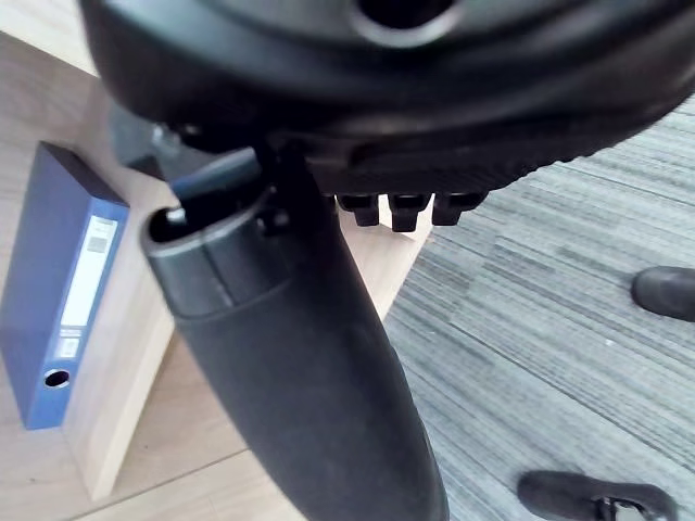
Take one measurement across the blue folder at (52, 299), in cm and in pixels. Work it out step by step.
Physical size ~ 30.9 cm
Endpoints: (22, 419), (86, 165)
Apparent size = sqrt((86 - 22)**2 + (419 - 165)**2) = 262 px
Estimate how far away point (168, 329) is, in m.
0.313
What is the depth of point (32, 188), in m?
0.428
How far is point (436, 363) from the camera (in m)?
0.625
